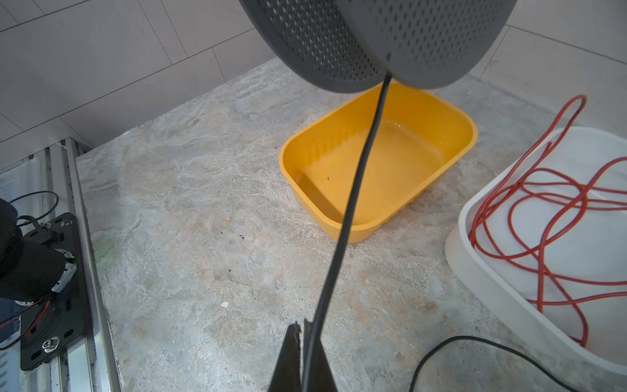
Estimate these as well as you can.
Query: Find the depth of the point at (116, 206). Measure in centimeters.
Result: 36.1 centimeters.
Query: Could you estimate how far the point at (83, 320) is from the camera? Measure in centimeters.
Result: 26.6 centimeters.
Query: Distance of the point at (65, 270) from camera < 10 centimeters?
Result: No.
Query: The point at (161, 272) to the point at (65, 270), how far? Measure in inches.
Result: 4.8 inches.
